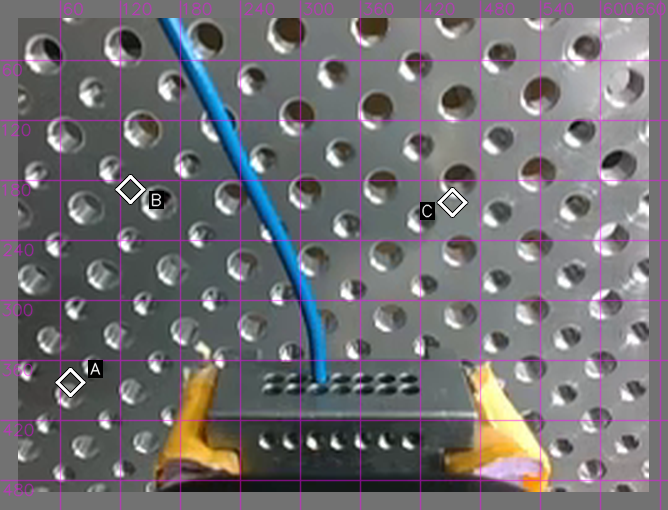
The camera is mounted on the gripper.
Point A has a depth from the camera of 22.7cm.
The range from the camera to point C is 19.8cm.
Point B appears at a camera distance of 20.0cm.
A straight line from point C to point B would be 8.6cm long.
